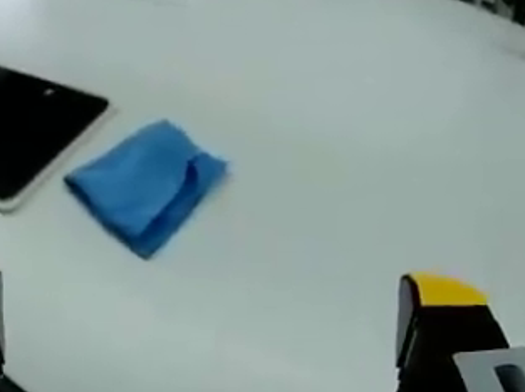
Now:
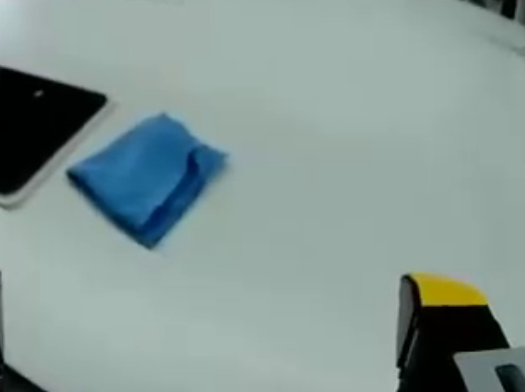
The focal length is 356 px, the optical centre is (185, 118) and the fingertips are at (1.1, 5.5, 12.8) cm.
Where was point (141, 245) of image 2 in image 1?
[137, 255]
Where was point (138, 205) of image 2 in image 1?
[135, 214]
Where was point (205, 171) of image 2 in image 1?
[205, 180]
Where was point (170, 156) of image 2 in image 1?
[169, 164]
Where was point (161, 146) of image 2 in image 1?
[161, 154]
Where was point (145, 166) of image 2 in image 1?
[143, 174]
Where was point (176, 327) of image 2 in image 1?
[170, 338]
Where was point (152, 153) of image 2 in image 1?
[151, 160]
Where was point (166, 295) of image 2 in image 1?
[161, 306]
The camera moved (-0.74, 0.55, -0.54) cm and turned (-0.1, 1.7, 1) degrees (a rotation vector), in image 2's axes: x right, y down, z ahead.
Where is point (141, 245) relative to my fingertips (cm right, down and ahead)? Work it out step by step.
Match in image 1: (137, 255)
Lens distortion: small
Corrected for the turn = (137, 255) rotated by (0.1, -1.7, -1) degrees = (129, 256)
Parallax in x = 129 - 141 = -12 px
Pixels from centre = 129 - 185 = -56 px
Depth = (focal length * move right - pixels from centre * move ahead) / parallax = (356 * (-0.74) - (-56) * (-0.54)) / (-12) = (-263.44 - 30.24) / (-12) = -293.68 / (-12) = 24.5 cm
Right of the camera: about -3.1 cm
Down from the camera: about 9.2 cm
Offset = (right, down, depth) - fingertips = (-3.1, 9.2, 24.5) - (1.1, 5.5, 12.8) = (-4.2, 3.7, 11.7) cm
Between the fingers? no
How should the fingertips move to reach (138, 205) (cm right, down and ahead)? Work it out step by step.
Match in image 1: (135, 214)
Lens distortion: small
Corrected for the turn = (135, 214) rotated by (0.1, -1.7, -1) degrees = (126, 215)
Parallax in x = 126 - 138 = -12 px
Pixels from centre = 126 - 185 = -59 px
Depth = (focal length * move right - pixels from centre * move ahead) / parallax = (356 * (-0.74) - (-59) * (-0.54)) / (-12) = (-263.44 - 31.86) / (-12) = -295.3 / (-12) = 24.6 cm
Right of the camera: about -3.3 cm
Down from the camera: about 6.2 cm
Offset = (right, down, depth) - fingertips = (-3.3, 6.2, 24.6) - (1.1, 5.5, 12.8) = (-4.4, 0.7, 11.8) cm
Between the fingers? no
